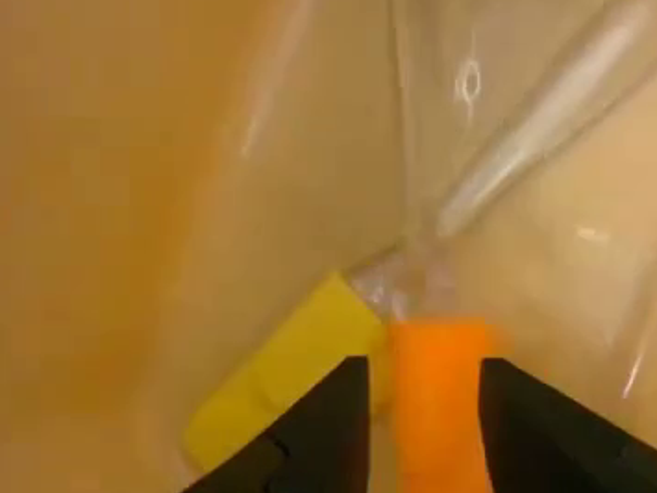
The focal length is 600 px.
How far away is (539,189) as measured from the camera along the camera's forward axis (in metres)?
0.14

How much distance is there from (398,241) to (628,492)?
94 millimetres

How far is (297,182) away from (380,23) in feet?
0.15

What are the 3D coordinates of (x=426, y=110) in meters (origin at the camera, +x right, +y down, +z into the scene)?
(0.024, -0.033, 0.147)

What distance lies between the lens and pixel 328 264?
5.92 inches

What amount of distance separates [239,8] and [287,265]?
6.4 centimetres

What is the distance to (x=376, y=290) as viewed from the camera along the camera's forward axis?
0.482 ft

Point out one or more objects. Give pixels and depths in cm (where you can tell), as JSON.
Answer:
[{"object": "clear handle", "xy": [570, 106]}, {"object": "small orange spatula", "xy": [437, 440], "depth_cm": 12.4}]

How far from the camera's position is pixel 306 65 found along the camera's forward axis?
0.15m

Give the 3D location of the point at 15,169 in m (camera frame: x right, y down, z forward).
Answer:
(-0.055, -0.013, 0.110)

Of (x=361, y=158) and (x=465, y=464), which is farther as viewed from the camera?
(x=361, y=158)

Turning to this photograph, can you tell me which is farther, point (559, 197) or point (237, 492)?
point (559, 197)

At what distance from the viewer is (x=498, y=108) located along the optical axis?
14.3 centimetres

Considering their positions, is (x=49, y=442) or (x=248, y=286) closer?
(x=49, y=442)

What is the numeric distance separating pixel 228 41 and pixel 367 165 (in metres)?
0.04

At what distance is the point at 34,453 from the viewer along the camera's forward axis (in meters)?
0.13

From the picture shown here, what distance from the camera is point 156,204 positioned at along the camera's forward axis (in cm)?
14.7

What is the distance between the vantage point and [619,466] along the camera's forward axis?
63 millimetres
